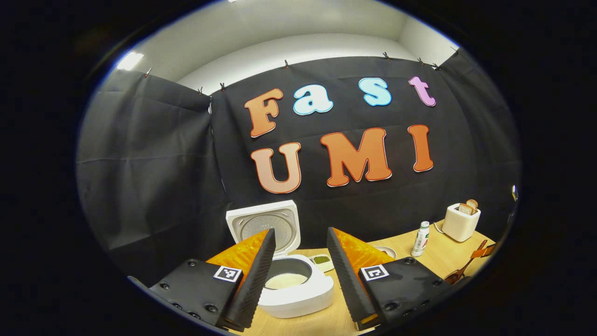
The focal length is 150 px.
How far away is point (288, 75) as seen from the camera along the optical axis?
0.835 m

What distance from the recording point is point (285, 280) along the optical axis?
0.434 m

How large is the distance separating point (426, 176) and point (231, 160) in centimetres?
125.0

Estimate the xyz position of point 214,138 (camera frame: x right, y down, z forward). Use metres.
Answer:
(-0.639, -0.271, 0.978)

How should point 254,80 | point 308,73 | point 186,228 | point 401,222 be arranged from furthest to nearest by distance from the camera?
1. point 254,80
2. point 308,73
3. point 401,222
4. point 186,228

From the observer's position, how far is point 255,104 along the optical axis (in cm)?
90.4

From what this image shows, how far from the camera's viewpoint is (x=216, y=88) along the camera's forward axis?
1.030 metres

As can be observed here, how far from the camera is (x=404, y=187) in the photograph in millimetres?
660

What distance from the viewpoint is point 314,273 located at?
1.215ft

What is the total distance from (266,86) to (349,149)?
0.755 meters

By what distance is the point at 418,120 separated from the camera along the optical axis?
617 mm

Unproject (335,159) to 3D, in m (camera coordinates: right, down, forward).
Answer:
(0.191, -0.066, 0.766)

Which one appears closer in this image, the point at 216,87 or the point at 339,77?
the point at 339,77

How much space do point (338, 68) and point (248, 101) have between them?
0.674 metres

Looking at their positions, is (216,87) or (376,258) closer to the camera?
(376,258)

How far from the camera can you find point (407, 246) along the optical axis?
546 millimetres

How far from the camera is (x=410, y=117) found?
0.631 metres

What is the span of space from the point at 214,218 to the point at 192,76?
1.701 m

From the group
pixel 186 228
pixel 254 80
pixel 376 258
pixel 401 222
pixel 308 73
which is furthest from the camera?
pixel 254 80

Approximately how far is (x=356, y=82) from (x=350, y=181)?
679mm

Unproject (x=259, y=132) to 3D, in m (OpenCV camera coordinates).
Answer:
(-0.254, -0.272, 0.902)

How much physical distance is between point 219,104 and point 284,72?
0.580 m
